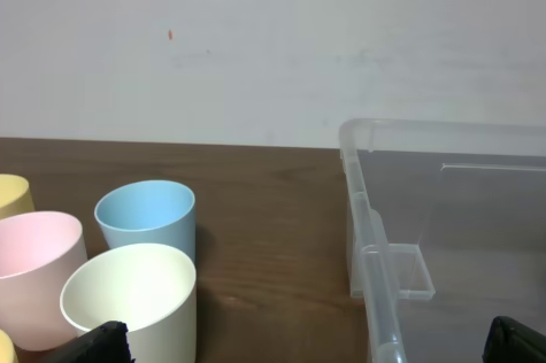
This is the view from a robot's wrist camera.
- If the container near column 483, row 200 were slid sideways to the nearer side edge of the photo, which edge would it reach, right or left?
= right
- To blur out the part of the container near column 483, row 200 for privacy, which half of the image can stay sharp, left or right?
= left
